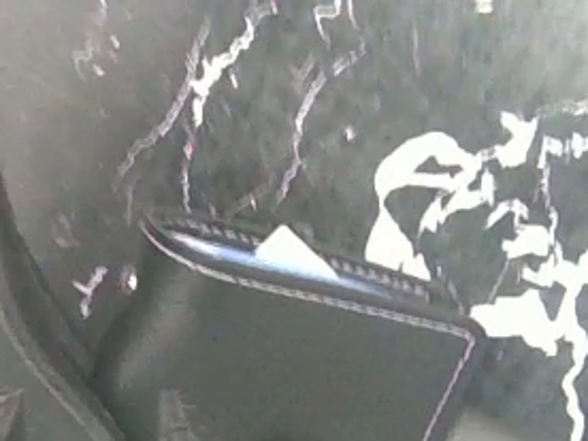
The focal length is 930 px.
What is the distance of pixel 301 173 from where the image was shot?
229 millimetres

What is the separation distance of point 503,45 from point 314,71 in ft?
0.139

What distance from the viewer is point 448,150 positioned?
0.704ft

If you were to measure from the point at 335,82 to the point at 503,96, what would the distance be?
3.8 centimetres

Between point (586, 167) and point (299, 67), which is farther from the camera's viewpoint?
point (299, 67)

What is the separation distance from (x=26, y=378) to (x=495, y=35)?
122 millimetres

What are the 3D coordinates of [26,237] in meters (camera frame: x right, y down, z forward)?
(-0.079, 0.005, 0.265)

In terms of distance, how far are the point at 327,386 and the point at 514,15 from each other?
0.285 feet

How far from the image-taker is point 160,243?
0.196m

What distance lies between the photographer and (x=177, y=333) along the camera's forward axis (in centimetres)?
19.8

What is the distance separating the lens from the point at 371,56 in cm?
22.0

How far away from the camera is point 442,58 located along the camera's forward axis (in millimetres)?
214

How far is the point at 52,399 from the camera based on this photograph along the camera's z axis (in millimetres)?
191

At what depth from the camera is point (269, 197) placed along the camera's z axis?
23.3 centimetres

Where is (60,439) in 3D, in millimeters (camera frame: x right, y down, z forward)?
(-51, 48, 196)

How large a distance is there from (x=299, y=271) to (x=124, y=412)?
2.02 inches

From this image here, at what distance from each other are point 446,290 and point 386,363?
0.076 feet

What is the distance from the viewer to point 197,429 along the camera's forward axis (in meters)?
0.117

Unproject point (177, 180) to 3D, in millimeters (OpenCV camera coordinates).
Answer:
(-31, -11, 243)
